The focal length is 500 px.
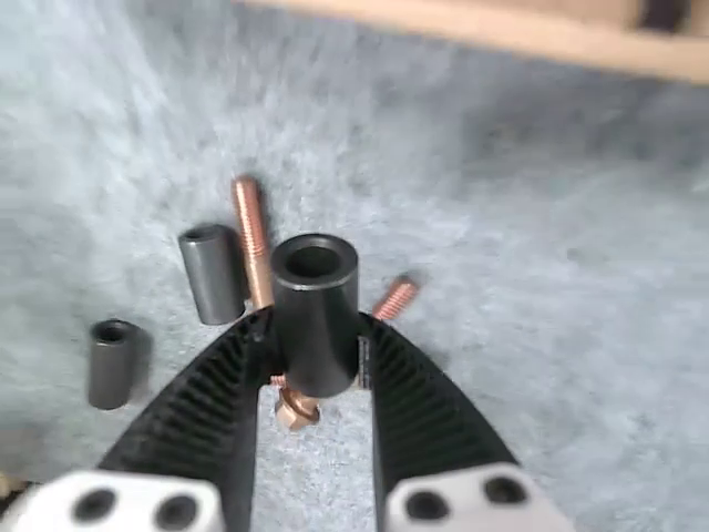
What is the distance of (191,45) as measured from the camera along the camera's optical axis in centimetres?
15.6

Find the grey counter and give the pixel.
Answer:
(533, 276)

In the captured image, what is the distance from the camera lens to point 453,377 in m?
0.207

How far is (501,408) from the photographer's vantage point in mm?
212

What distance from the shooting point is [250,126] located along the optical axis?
16.6cm

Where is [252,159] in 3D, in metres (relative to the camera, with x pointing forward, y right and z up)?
(0.171, -0.033, 0.034)

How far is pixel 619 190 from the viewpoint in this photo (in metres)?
0.170

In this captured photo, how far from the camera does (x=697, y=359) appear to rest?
0.649ft

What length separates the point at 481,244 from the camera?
0.181 meters

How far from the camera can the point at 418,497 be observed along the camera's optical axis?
0.250ft

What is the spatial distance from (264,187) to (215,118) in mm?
28

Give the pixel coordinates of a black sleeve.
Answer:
[316, 276]

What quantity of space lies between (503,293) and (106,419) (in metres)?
0.180

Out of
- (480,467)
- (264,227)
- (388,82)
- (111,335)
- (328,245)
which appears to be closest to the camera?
(480,467)

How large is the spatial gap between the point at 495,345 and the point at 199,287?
0.115m

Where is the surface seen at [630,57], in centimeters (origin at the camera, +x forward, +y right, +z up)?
(9.5, 5.3, 3.8)

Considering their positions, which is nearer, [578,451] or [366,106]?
[366,106]

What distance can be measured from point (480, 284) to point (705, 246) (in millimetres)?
79

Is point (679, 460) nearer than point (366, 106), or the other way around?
point (366, 106)
